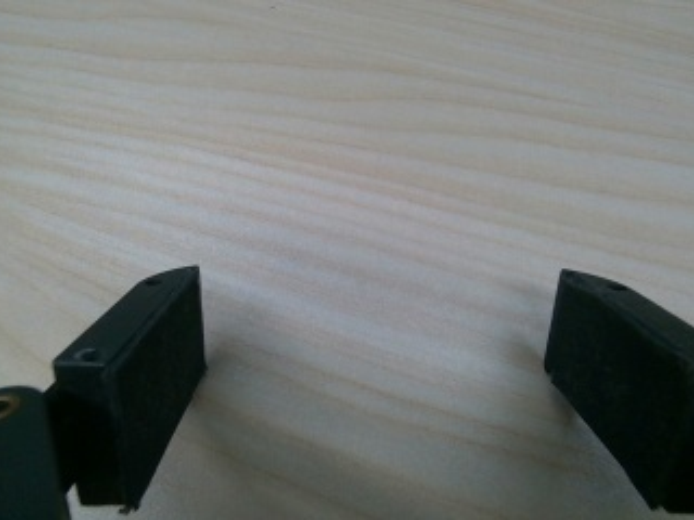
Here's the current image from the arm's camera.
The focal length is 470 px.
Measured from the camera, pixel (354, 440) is 9.5 cm away.
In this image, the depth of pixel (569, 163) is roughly 13.4 cm.
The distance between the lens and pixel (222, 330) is 10.6 cm.
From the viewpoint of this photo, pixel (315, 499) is 8.9 cm away.
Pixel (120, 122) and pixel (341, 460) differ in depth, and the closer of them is pixel (341, 460).
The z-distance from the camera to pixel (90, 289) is 10.9 cm.
